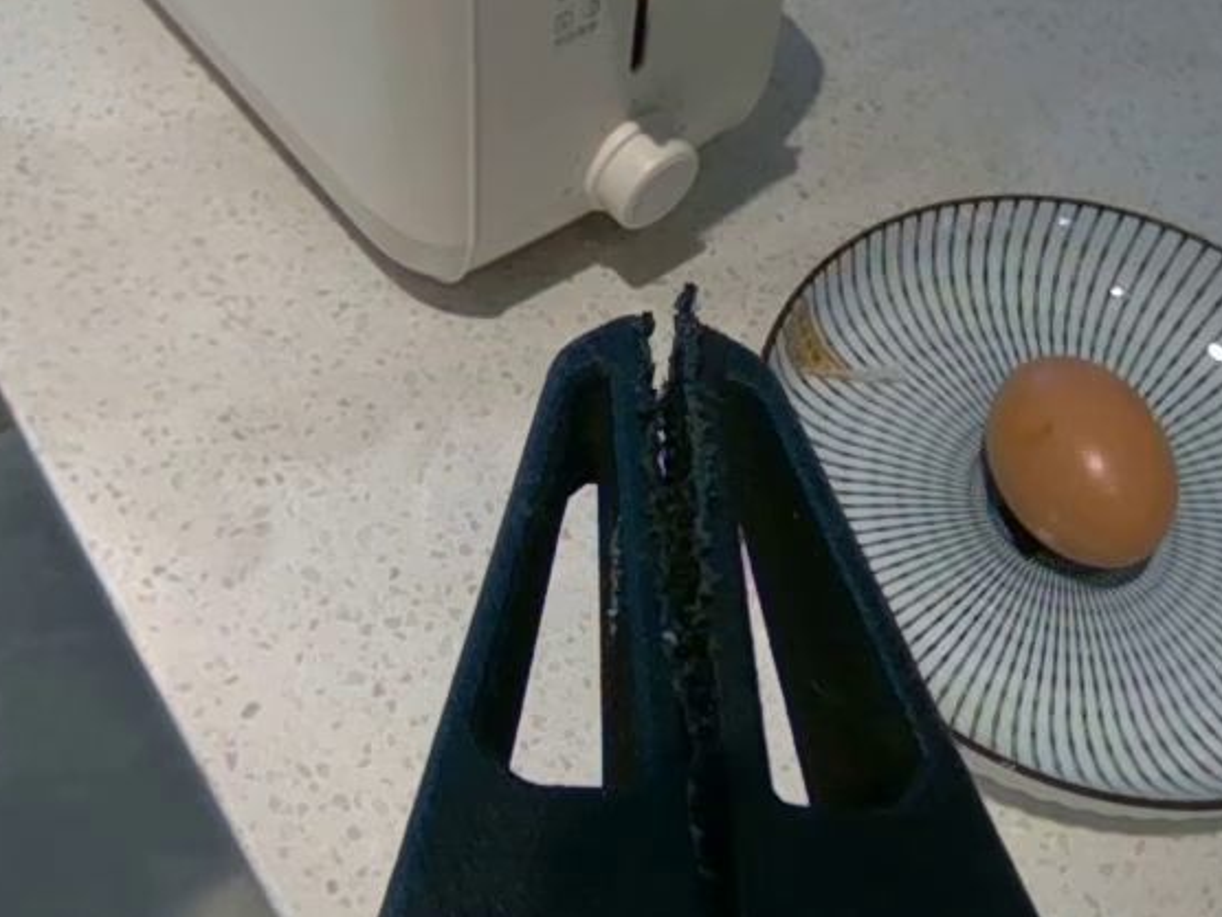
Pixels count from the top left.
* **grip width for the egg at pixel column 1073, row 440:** 6 cm
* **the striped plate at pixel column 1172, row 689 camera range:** 36 cm
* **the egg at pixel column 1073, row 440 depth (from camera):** 36 cm
